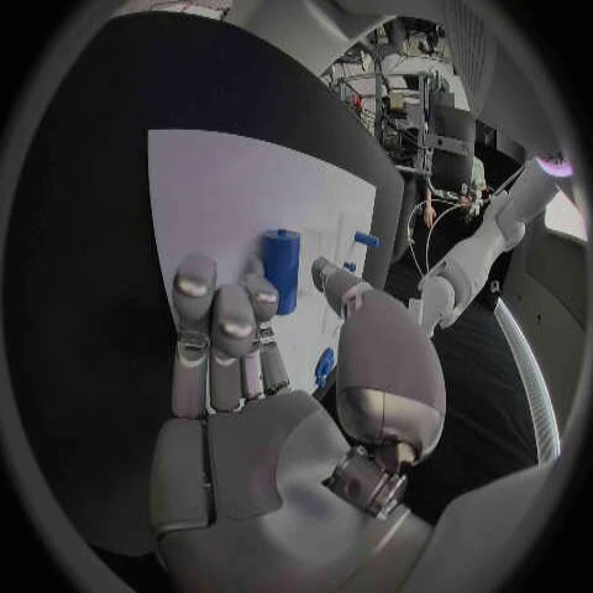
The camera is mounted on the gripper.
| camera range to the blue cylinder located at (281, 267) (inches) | 5.2 |
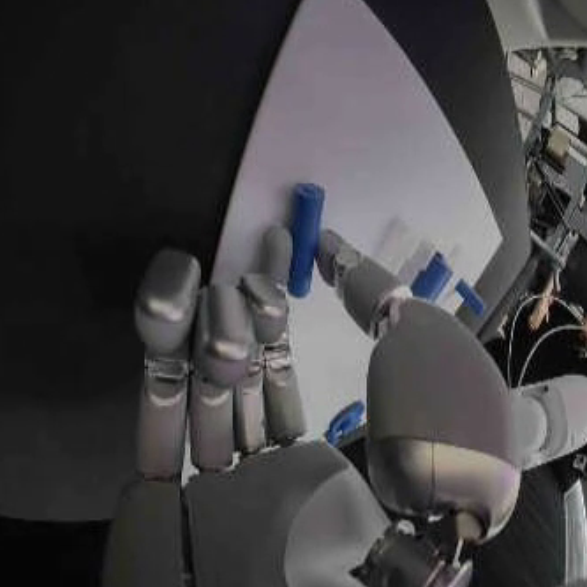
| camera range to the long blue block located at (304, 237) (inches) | 4.6 |
